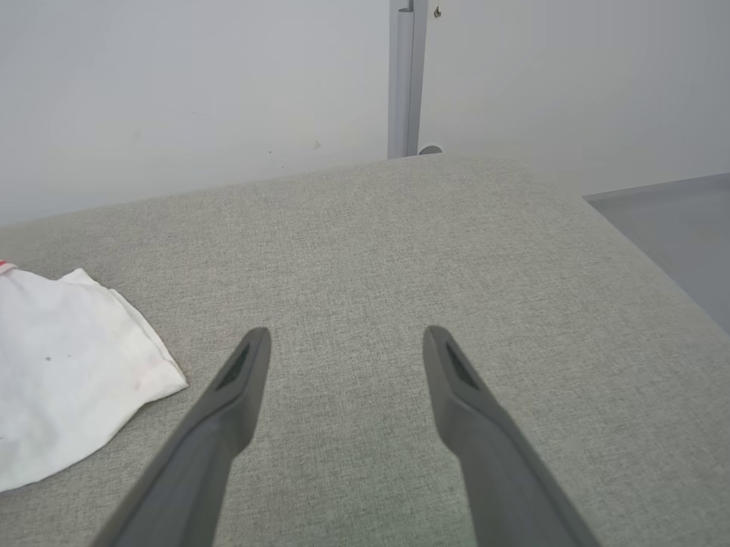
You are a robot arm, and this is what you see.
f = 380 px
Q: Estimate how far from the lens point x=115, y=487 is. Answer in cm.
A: Depth: 16.4 centimetres.
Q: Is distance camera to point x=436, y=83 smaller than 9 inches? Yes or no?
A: no
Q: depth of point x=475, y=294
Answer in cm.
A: Close to 25.0 centimetres.
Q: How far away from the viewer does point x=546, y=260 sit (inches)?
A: It's about 10.9 inches away.
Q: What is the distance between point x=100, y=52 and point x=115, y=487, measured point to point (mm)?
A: I get 432 millimetres.
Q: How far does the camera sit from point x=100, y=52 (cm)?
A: I'd say 37.3 centimetres.
